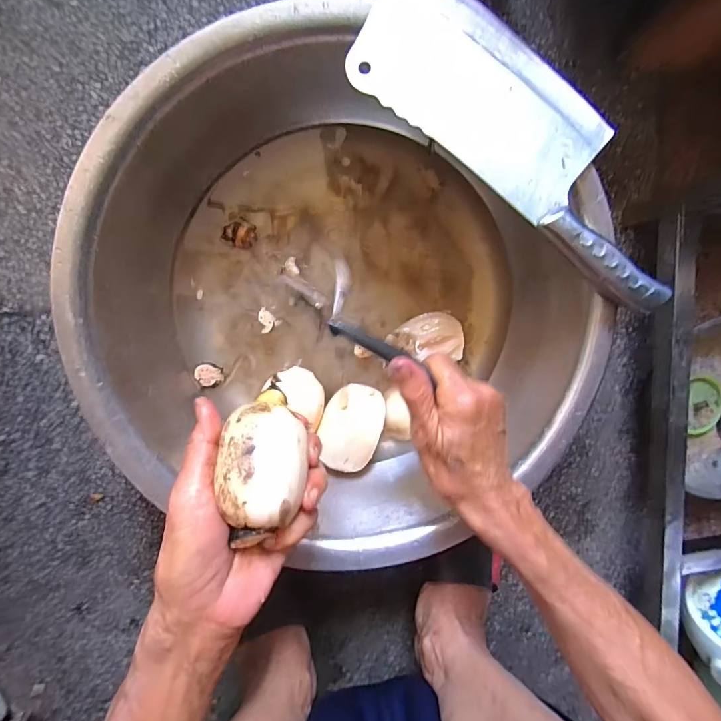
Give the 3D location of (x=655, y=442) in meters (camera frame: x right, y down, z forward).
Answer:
(0.325, 0.088, 0.428)

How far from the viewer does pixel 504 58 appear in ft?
0.93

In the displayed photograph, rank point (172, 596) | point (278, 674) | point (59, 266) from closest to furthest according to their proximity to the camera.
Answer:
point (172, 596) < point (59, 266) < point (278, 674)

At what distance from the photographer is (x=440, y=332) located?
404mm

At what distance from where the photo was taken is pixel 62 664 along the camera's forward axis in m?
0.46

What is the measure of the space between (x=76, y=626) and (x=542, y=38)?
32.29 inches

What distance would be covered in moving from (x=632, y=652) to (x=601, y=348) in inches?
8.34

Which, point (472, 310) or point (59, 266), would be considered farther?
point (472, 310)

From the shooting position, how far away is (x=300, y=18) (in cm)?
26.6

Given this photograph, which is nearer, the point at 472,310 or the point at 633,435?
the point at 472,310

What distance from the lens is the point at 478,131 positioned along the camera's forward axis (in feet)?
0.94

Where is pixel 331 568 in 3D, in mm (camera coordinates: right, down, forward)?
(-23, 171, 338)

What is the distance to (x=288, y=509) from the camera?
9.33 inches

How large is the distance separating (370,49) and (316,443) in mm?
284

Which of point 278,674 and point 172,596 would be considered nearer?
point 172,596

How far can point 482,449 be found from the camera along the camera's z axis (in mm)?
272

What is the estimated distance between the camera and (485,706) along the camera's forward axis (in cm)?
29.6

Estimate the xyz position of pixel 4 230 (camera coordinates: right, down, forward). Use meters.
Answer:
(-0.346, -0.129, 0.379)

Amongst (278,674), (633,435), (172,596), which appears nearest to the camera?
(172,596)

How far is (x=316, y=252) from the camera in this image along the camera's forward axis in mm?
394

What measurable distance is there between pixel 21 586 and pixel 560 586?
0.53 metres

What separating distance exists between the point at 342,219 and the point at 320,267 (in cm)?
5.4

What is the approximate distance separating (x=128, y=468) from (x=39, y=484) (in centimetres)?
20.0
